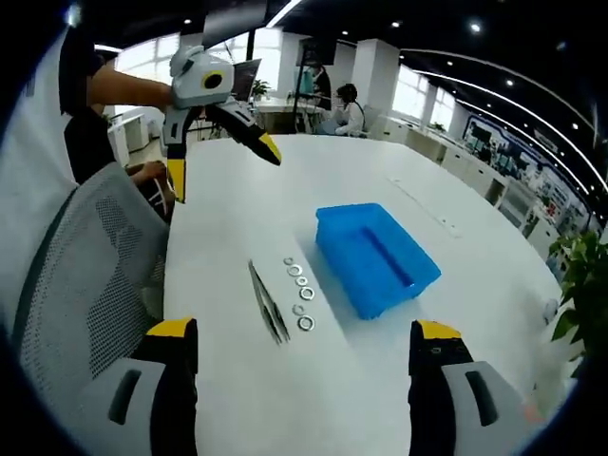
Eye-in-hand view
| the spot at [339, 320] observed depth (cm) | 22.1 |
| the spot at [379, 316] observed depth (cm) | 22.8 |
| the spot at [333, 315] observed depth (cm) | 22.6 |
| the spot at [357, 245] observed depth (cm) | 32.2 |
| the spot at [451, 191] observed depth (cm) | 61.9 |
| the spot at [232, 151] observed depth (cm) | 60.7 |
